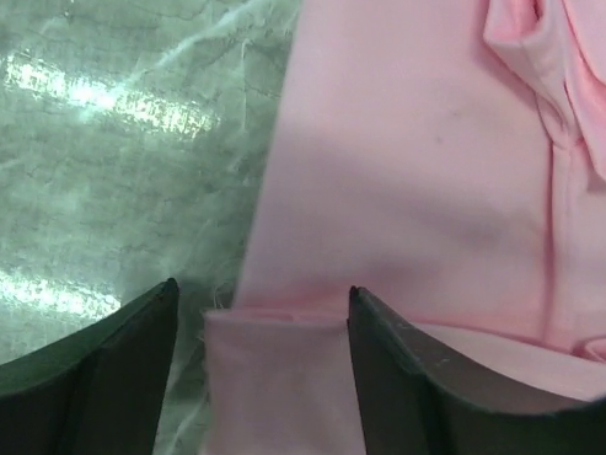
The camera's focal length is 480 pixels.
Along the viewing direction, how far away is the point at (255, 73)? ~15 centimeters.
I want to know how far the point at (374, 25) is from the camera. ~16 centimeters.
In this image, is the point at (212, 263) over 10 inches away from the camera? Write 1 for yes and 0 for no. 0
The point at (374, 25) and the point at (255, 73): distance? ~4 centimeters.
